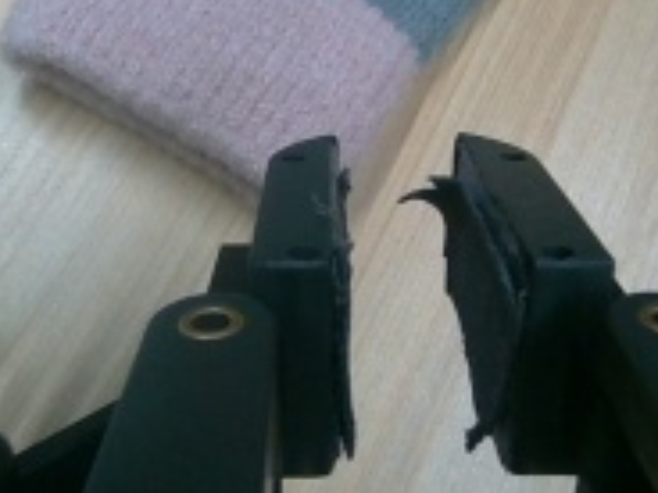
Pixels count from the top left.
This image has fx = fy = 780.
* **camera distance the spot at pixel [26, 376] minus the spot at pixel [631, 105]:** -40 millimeters
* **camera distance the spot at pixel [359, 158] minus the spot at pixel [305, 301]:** 84 millimeters
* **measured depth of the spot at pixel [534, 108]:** 189 millimeters
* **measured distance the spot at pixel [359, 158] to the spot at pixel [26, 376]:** 80 millimeters
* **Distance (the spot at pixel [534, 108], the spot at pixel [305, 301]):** 126 millimeters
